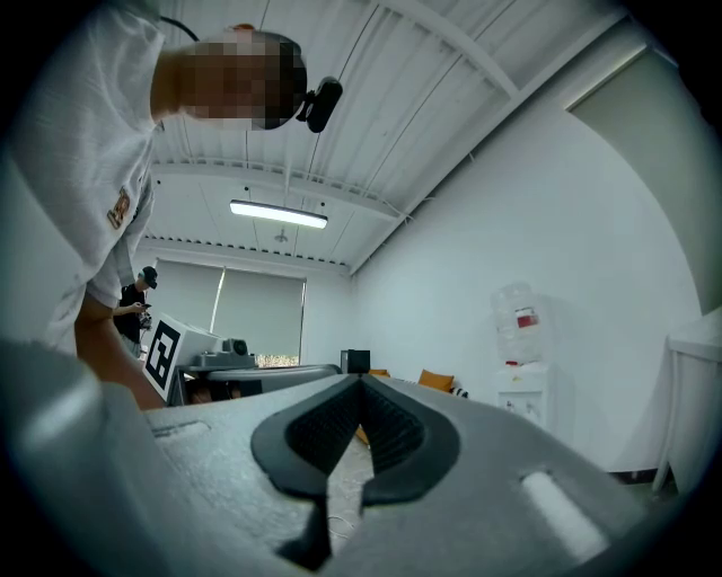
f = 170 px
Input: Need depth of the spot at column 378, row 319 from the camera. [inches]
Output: 106.3 in.
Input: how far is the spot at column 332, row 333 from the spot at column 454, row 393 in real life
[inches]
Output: 101.1 in.
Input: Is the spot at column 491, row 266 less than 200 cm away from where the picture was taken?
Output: Yes.
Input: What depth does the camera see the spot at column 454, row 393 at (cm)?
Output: 121.6 cm.
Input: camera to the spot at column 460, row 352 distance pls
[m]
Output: 1.321 m.
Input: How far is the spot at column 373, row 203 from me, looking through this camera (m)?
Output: 2.130 m.
